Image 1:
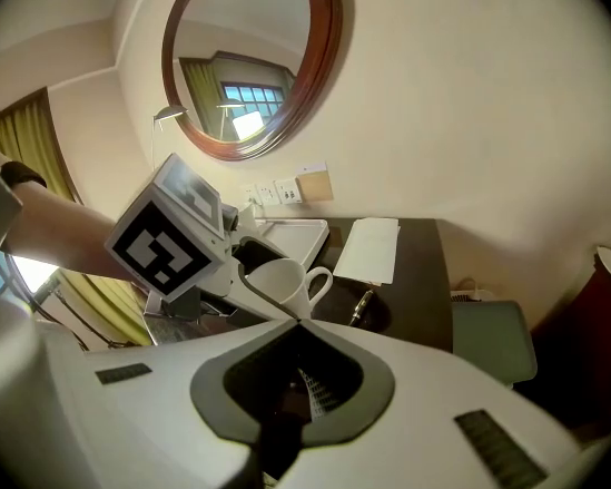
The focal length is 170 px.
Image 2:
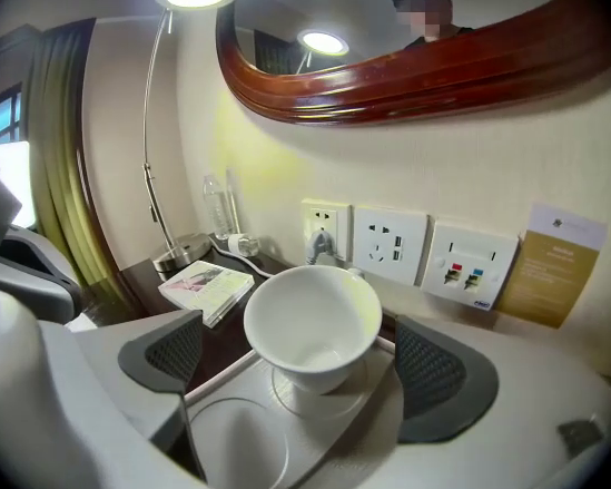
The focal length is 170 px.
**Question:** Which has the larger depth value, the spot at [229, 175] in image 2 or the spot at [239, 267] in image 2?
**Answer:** spot at [229, 175] in image 2

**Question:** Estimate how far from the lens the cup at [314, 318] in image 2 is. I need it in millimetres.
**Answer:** 141

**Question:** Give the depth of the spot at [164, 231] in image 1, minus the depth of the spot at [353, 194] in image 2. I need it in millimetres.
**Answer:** -128

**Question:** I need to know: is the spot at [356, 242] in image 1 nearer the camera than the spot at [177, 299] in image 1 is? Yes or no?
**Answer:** No.

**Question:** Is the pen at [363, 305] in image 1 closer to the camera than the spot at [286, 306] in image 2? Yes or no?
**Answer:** No.

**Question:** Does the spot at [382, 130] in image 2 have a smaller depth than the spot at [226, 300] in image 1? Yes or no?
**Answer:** No.

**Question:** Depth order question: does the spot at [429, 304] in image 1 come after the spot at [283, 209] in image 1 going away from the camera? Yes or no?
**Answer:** No.

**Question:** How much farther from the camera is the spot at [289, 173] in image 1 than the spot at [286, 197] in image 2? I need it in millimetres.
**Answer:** 202

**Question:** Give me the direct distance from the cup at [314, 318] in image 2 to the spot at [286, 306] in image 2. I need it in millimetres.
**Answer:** 28

